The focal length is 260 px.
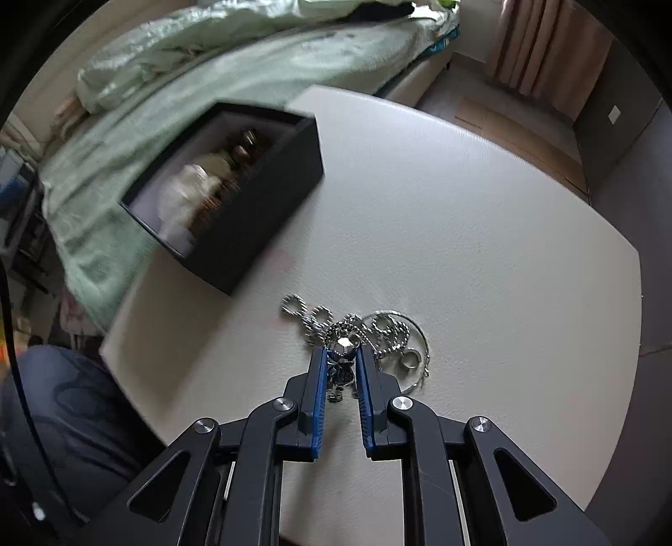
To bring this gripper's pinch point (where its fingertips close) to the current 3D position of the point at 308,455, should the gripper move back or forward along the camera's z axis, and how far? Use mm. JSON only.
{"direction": "back", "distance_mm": 65}

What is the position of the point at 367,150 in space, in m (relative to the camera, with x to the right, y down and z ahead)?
(0.024, -0.117, 0.194)

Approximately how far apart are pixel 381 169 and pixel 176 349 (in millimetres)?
204

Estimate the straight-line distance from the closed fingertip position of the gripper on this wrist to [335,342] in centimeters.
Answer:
1.4

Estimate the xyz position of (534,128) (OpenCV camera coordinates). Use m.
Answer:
(0.936, -0.771, 0.789)

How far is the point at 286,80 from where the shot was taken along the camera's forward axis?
257 mm

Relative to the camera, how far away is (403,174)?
18.4cm

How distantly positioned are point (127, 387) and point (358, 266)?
8.01 inches

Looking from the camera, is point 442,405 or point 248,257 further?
point 248,257

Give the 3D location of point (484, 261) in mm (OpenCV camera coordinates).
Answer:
(99, -19, 157)

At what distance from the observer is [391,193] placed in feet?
0.586

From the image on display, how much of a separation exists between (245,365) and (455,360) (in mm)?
128

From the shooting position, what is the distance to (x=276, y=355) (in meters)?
0.149

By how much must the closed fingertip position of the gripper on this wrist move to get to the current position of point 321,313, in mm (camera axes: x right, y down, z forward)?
(-12, -22, 26)

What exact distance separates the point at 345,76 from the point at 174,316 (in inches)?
15.23

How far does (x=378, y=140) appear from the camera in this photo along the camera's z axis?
198 millimetres

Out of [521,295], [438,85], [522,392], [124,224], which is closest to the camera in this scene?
[522,392]

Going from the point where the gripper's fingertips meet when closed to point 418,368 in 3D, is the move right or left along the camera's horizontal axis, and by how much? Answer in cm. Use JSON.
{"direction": "right", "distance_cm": 4.5}

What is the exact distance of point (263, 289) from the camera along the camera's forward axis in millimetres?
163

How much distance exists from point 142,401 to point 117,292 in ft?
0.361

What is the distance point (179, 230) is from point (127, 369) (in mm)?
122

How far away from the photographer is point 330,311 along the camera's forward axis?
15.5 cm

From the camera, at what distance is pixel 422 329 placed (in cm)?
14.7

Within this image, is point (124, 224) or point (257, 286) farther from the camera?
point (124, 224)

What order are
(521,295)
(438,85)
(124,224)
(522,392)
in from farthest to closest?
(438,85) > (124,224) > (521,295) > (522,392)

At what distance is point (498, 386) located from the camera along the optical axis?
0.428 feet

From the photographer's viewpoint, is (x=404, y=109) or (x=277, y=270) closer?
(x=277, y=270)
